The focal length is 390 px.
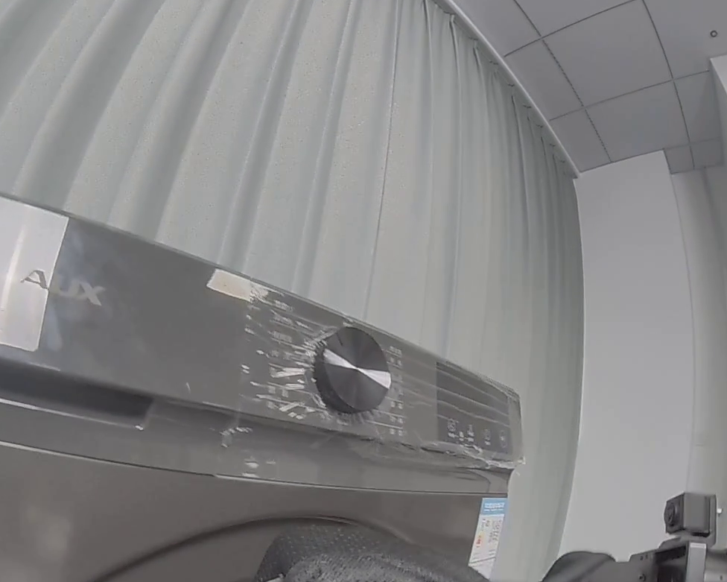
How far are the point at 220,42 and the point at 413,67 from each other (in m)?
0.88

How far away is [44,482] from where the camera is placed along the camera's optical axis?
129mm

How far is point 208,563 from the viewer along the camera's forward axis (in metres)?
0.18

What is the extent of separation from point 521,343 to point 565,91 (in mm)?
1728

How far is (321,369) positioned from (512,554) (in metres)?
1.88

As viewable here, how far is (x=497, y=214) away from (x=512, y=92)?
3.763 feet

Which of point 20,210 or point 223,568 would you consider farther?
point 223,568

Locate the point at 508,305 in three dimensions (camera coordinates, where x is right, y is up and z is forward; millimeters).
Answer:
(621, -48, 1662)

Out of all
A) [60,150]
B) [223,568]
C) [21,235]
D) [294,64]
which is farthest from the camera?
[294,64]

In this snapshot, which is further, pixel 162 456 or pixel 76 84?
pixel 76 84

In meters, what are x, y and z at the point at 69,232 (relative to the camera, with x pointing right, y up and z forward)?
(-0.150, 0.038, 0.169)

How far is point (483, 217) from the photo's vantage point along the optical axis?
1636 mm

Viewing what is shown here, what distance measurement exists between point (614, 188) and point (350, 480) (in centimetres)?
320.6

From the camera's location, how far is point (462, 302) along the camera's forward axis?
1.39m

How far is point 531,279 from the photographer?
1903mm

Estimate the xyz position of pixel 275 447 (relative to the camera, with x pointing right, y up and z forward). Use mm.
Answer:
(-52, -95, 219)

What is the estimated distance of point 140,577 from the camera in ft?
0.50

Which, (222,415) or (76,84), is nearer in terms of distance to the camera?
(222,415)

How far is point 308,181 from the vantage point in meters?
1.00

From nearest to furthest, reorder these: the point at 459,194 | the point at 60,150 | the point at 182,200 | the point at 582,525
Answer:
the point at 60,150, the point at 182,200, the point at 459,194, the point at 582,525

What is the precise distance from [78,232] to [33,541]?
0.538 feet

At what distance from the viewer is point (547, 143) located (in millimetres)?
2676

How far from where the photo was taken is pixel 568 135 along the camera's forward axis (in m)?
2.67
